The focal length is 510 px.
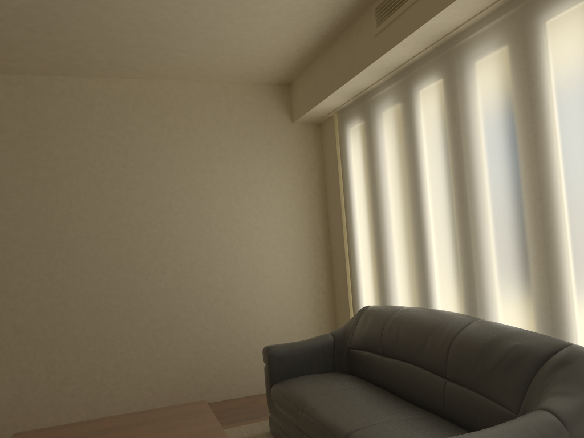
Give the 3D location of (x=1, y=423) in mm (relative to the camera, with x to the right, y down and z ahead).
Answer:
(-2343, 1649, 4078)

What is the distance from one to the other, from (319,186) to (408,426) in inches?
119

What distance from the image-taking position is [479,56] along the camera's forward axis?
291cm

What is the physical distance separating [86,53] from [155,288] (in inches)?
80.6

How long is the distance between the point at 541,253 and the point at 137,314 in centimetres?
333

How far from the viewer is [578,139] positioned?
2.32m

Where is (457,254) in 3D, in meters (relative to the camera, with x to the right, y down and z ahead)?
(1.04, 0.22, 3.20)

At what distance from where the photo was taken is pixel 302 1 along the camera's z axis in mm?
3383

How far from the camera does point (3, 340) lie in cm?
413

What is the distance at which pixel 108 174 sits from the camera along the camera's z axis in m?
4.48

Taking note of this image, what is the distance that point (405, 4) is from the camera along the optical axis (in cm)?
308

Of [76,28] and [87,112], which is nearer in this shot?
[76,28]

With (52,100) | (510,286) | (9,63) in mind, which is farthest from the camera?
(52,100)

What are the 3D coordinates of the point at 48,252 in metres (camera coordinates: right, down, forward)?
(-2.06, 0.28, 4.28)

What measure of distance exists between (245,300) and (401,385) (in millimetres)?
2092

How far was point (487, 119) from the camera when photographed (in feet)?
9.44

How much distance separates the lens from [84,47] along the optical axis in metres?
3.85

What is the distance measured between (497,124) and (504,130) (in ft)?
0.22

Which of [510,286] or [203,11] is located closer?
[510,286]

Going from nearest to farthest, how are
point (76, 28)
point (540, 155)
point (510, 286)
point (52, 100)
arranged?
point (540, 155) → point (510, 286) → point (76, 28) → point (52, 100)

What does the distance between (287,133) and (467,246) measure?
2.49m

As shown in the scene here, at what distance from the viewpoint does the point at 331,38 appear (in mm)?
4029
